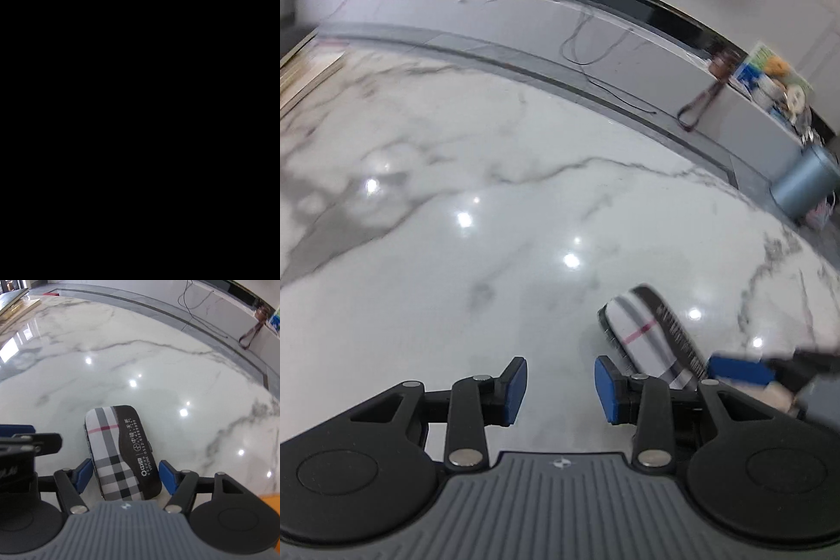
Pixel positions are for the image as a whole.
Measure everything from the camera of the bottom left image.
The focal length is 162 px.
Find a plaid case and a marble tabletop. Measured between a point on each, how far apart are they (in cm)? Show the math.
Plaid case: at (120, 452), depth ≈ 13.6 cm
Marble tabletop: at (150, 370), depth ≈ 22.7 cm
Offset in the image plane ≈ 11.1 cm
Depth offset = 22.7 - 13.6 = 9.1 cm
Total distance = √(offset in the image plane² + depth offset²) = √(11.1² + 9.1²) = 14.4 cm
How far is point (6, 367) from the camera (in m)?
0.22
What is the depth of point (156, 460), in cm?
17.5
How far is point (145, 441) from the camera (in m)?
0.14
